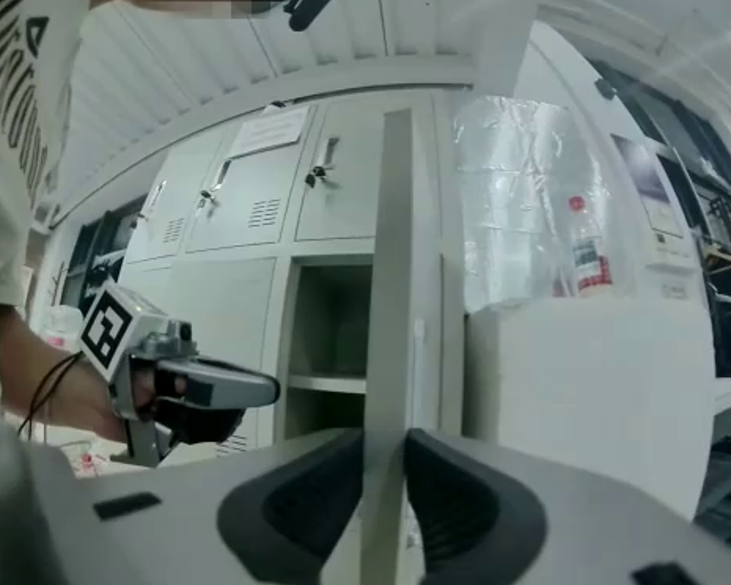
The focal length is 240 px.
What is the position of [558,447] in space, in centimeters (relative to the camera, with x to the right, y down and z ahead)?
(24.3, 19.3, 20.7)

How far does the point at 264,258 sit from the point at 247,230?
89 mm

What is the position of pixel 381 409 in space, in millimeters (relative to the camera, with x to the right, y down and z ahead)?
(7, 55, 104)

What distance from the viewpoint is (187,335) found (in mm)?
227

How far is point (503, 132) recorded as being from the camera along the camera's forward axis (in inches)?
19.57

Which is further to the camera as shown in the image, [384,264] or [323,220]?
[323,220]

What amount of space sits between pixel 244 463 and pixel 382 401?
0.064m

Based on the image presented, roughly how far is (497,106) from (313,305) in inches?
29.65

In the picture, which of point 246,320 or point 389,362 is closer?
point 389,362

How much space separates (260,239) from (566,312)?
525 millimetres

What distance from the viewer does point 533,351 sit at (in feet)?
0.824

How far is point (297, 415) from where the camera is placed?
1.317 ft

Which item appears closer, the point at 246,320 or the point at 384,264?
the point at 384,264

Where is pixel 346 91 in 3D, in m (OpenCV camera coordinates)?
(-0.132, -1.242, 1.246)

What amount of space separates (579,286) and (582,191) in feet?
0.915

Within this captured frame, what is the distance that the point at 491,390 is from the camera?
0.842 ft

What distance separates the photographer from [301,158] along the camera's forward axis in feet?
1.620

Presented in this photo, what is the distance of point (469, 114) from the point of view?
0.534 m

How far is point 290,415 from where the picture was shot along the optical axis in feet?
1.238

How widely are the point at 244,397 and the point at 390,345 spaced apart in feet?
0.505

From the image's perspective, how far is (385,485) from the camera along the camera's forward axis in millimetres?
93

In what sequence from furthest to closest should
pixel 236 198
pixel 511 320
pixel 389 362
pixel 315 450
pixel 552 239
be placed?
pixel 236 198
pixel 552 239
pixel 511 320
pixel 389 362
pixel 315 450

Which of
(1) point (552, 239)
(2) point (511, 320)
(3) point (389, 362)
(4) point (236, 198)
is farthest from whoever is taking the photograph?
(4) point (236, 198)
